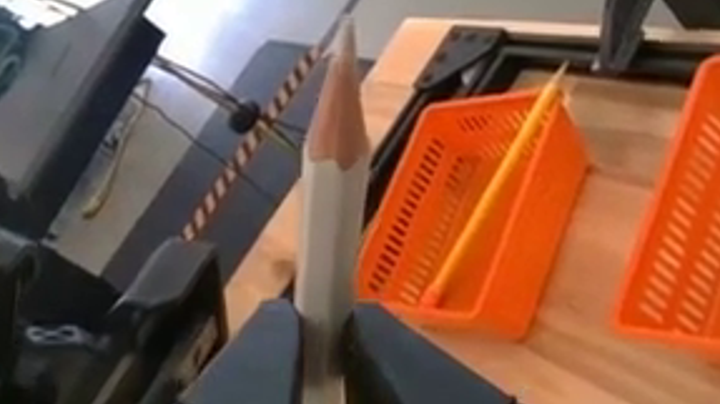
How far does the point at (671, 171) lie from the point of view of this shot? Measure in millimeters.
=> The depth is 408 millimeters.
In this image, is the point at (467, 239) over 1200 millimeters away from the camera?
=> Nope.
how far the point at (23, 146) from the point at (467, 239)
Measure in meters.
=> roughly 0.639 meters
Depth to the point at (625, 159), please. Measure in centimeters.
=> It's 50.5 centimeters away.
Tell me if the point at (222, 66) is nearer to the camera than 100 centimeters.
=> Nope.
